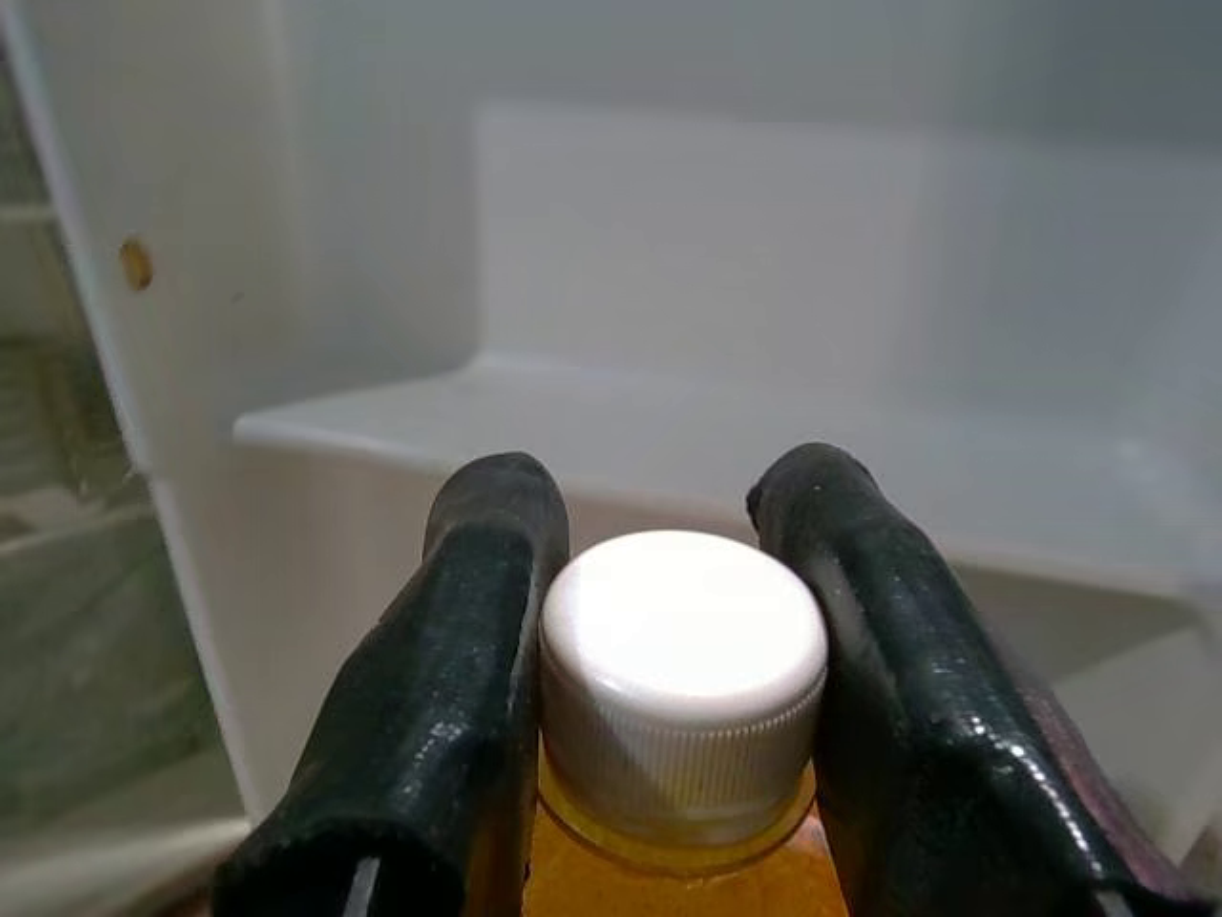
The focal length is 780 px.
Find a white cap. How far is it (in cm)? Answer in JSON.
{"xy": [684, 640], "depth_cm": 6.8}
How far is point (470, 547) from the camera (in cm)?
7.3
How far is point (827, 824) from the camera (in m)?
0.071
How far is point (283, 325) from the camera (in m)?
0.286
